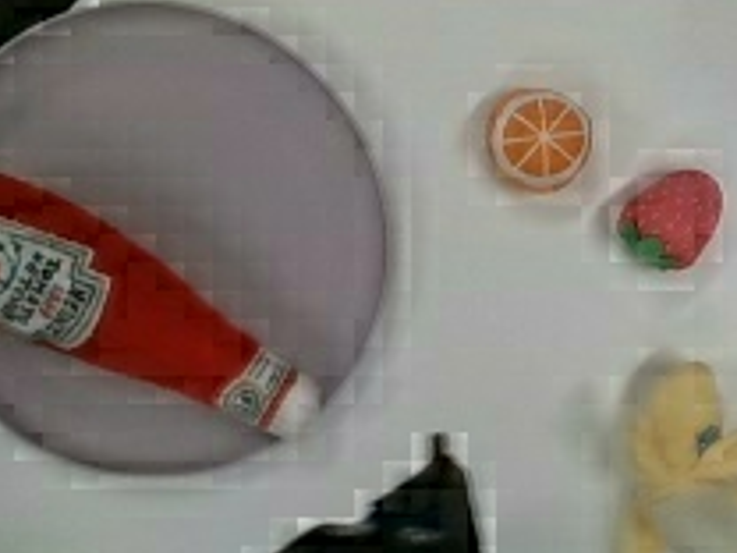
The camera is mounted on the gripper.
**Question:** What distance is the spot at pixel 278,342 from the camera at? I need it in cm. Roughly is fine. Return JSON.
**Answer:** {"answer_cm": 58}

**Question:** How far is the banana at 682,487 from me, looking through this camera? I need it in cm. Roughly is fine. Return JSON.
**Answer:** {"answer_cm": 58}

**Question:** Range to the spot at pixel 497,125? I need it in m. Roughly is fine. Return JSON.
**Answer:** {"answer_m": 0.59}

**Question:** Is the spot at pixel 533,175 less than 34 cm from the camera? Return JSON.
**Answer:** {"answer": false}

